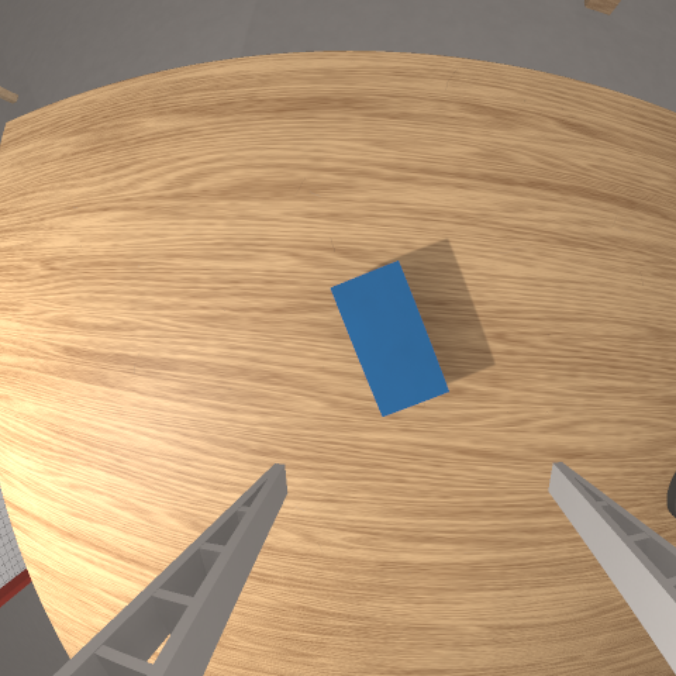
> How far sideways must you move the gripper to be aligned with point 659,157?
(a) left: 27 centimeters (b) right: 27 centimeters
b
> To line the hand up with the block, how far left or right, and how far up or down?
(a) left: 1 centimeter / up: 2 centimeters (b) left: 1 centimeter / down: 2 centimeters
a
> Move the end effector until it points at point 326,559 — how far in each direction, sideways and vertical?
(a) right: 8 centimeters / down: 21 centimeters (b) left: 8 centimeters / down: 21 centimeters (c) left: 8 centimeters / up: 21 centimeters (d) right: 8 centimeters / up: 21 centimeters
b
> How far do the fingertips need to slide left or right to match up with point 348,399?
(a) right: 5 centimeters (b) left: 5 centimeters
b
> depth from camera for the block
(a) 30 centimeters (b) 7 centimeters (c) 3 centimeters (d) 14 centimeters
a
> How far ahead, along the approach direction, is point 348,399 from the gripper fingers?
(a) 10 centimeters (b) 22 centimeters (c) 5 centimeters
b
